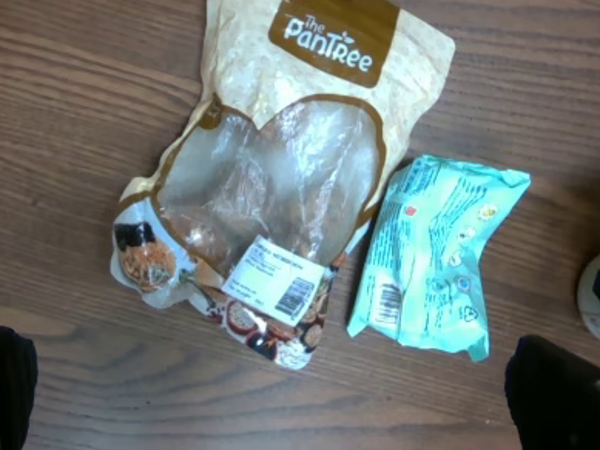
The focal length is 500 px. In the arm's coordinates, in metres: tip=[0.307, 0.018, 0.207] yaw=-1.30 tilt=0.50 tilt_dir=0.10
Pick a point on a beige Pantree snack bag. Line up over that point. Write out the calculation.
Beige Pantree snack bag: pixel (239, 225)
Spot straight below the gripper: (233, 253)
Gap right in the picture ≈ 0.003 m
Gap up in the picture ≈ 0.015 m
Picture right, in the arm's axes = (cos(yaw), sin(yaw)) = (cos(-1.30), sin(-1.30)) = (0.267, -0.964)
Picture up, in the arm's axes = (-sin(yaw), cos(yaw)) = (0.964, 0.267)
Move = gap right × picture right + gap up × picture up = 0.003 × (0.267, -0.964) + 0.015 × (0.964, 0.267) = (0.015, 0.001) m
New position = tip + move = (0.307, 0.018) + (0.015, 0.001) = (0.322, 0.019) m
Distance to move = √(0.015² + 0.001²) = 0.015 m
Lined up before the move (within 0.02 m)? 0.015 < 0.02, so yes
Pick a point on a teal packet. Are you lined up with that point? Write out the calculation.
Teal packet: pixel (452, 199)
Spot straight below the gripper: (233, 253)
Gap right in the picture ≈ 0.124 m
Gap up in the picture ≈ 0.031 m
Picture right, in the arm's axes = (cos(yaw), sin(yaw)) = (cos(-1.30), sin(-1.30)) = (0.267, -0.964)
Picture up, in the arm's axes = (-sin(yaw), cos(yaw)) = (0.964, 0.267)
Move = gap right × picture right + gap up × picture up = 0.124 × (0.267, -0.964) + 0.031 × (0.964, 0.267) = (0.063, -0.111) m
New position = tip + move = (0.307, 0.018) + (0.063, -0.111) = (0.370, -0.093) m
Distance to move = √(0.063² + (-0.111)²) = 0.128 m
Lined up (within 0.02 m)? 0.128 ≥ 0.02, so no
